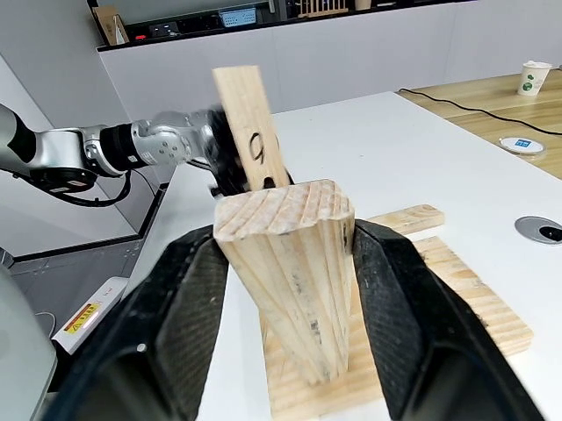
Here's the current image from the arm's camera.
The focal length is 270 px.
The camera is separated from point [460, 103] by seventy-seven centimetres.
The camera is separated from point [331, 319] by thirteen centimetres.
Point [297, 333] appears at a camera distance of thirteen centimetres.
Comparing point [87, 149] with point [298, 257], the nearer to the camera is point [298, 257].
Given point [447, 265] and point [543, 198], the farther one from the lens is point [543, 198].
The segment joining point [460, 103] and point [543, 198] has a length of forty-nine centimetres.
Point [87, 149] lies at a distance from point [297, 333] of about thirty-seven centimetres.
